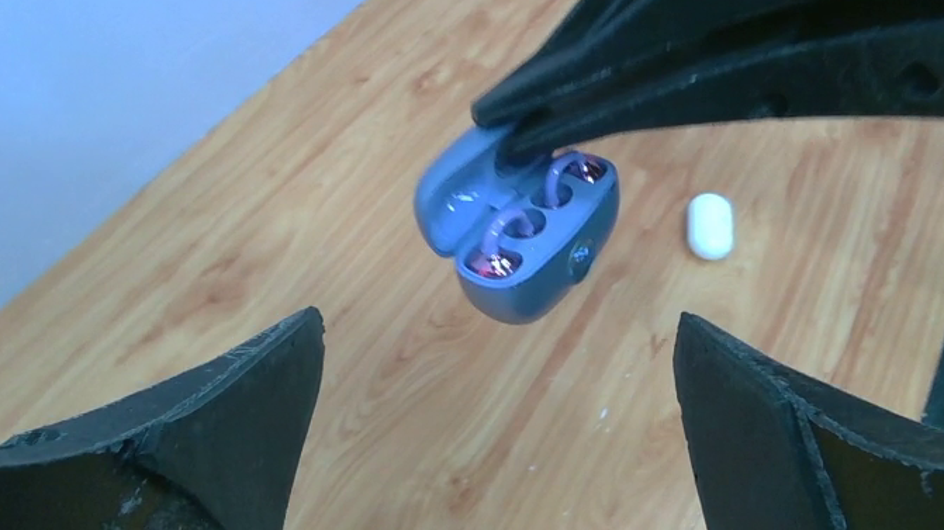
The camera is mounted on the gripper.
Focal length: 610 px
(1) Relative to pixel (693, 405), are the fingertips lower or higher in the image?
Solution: Higher.
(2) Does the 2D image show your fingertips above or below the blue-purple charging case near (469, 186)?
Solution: Below.
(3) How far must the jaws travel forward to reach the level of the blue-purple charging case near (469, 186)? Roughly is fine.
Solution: 2 inches.
